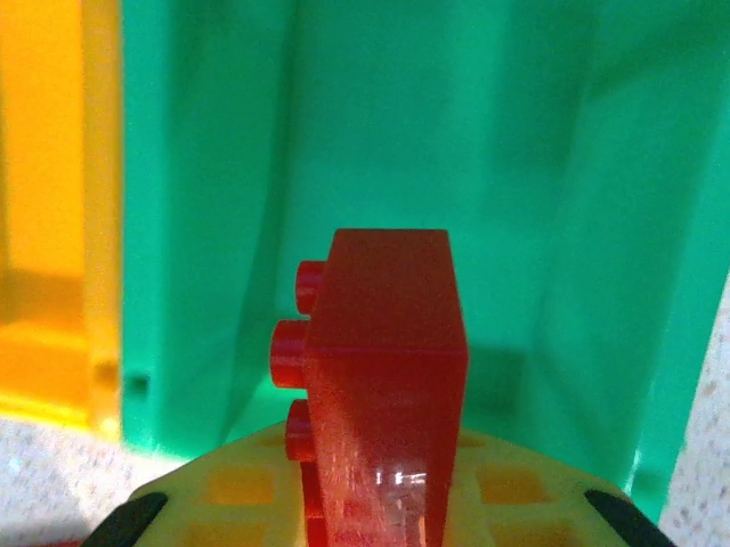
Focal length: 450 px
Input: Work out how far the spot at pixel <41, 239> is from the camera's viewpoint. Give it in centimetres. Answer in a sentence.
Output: The camera is separated from the spot at pixel <41, 239> by 18.4cm.
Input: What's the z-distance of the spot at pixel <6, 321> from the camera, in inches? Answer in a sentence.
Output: The distance from the camera to the spot at pixel <6, 321> is 7.5in.
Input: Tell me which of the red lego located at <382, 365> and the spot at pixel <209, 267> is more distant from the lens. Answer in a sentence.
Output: In terms of distance to the camera, between the red lego located at <382, 365> and the spot at pixel <209, 267> the larger belongs to the spot at pixel <209, 267>.
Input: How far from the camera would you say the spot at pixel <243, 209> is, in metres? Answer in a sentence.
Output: In camera coordinates, the spot at pixel <243, 209> has a depth of 0.130m.
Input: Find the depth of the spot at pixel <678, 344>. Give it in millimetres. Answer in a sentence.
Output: In camera coordinates, the spot at pixel <678, 344> has a depth of 84mm.
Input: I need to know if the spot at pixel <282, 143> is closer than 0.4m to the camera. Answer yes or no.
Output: yes
